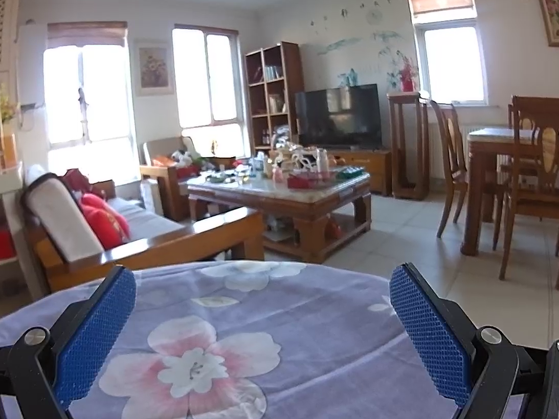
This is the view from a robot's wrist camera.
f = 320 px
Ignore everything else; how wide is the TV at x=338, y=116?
approx. 72 centimeters
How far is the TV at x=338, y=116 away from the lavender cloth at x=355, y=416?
approx. 378 centimeters
